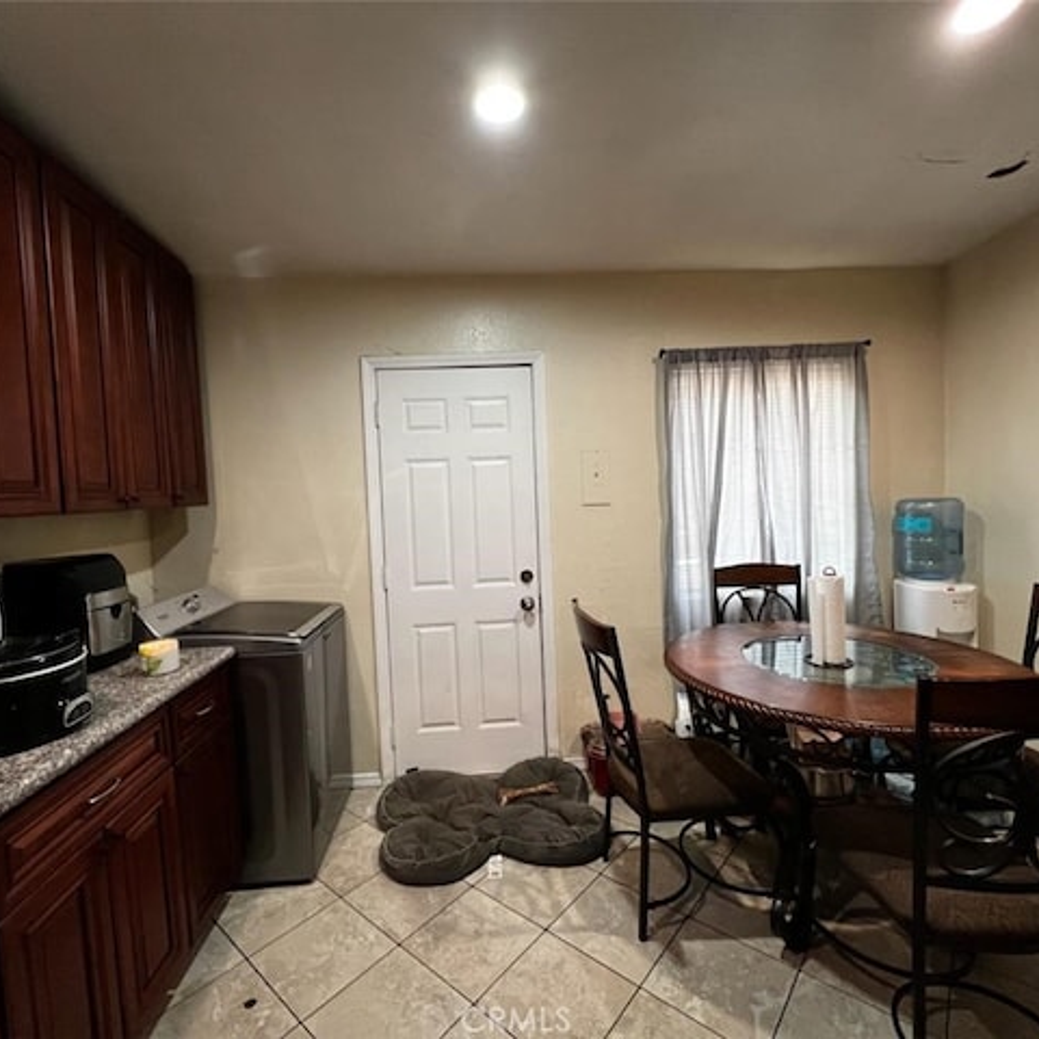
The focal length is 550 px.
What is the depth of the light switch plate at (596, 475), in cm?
272.1
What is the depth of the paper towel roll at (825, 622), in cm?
176.8
